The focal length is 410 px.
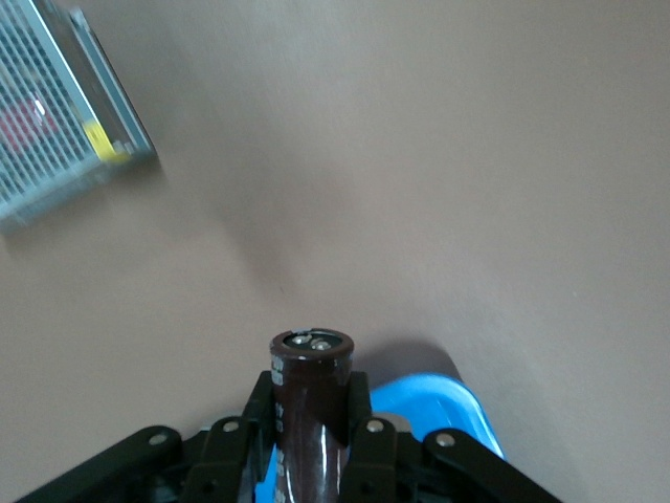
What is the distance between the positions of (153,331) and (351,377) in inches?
7.63

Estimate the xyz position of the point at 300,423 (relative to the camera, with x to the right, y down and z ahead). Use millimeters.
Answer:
(-13, 56, 136)

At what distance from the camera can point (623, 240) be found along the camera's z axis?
0.852ft

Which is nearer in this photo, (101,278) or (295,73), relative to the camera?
(295,73)

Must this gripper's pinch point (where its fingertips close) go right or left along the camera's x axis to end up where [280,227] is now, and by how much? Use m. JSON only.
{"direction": "left", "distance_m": 0.029}

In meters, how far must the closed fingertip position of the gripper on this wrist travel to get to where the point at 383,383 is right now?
0.131

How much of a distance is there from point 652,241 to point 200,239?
0.974 feet

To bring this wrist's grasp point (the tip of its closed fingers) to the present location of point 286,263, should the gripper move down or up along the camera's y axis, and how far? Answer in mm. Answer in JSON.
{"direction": "up", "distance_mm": 57}

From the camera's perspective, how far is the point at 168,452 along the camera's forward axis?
107mm

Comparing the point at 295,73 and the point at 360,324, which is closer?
the point at 295,73

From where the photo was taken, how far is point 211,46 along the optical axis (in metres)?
0.254

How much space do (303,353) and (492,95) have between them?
0.205 metres

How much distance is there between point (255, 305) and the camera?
281mm

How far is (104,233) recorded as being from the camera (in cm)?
27.8

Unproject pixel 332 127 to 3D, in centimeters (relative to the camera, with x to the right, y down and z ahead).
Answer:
(-0.4, -8.2, 25.9)

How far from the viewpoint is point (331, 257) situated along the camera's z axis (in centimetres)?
27.3

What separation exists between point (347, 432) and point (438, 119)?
19.5 cm

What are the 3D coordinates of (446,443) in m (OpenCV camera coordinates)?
(0.029, 0.050, 0.107)

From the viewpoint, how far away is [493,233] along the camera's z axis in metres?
0.264

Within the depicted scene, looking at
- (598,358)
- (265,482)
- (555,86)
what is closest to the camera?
(555,86)

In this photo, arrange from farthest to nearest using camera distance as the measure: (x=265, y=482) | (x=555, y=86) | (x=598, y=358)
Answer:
(x=265, y=482)
(x=598, y=358)
(x=555, y=86)

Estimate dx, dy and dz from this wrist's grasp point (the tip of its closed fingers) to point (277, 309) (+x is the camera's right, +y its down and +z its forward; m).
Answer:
(-0.031, -0.025, 0.117)

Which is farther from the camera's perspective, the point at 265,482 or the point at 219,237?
the point at 265,482

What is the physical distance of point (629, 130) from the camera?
0.816 ft

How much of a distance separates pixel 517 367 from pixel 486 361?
2.2 cm

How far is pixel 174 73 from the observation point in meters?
0.259
